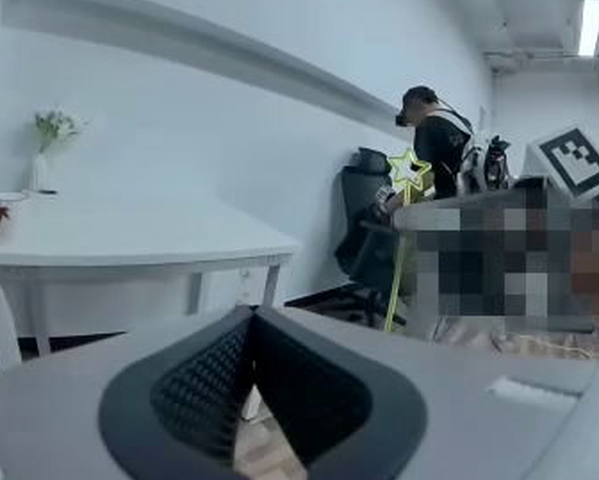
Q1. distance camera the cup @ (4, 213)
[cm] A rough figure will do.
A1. About 31 cm.

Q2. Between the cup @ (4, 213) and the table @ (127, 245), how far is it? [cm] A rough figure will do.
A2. It's about 26 cm.

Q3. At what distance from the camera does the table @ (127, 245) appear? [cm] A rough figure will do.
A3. 51 cm from the camera.

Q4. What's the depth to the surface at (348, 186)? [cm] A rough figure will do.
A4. The surface at (348, 186) sits about 175 cm away.

